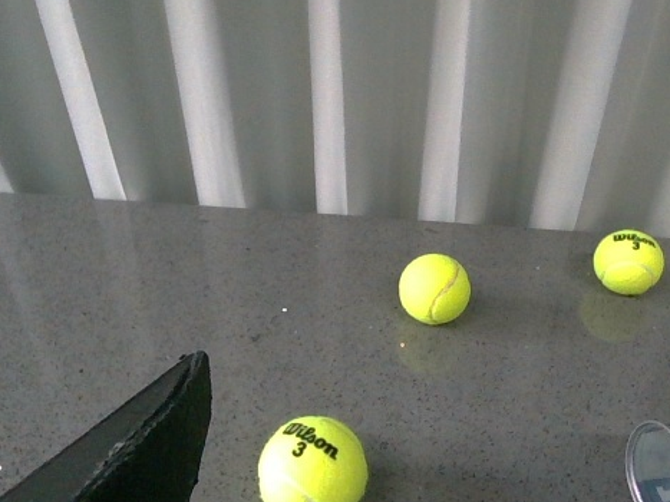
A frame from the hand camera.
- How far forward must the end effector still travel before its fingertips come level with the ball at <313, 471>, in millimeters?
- 151 mm
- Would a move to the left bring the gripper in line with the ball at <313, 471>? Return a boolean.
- true
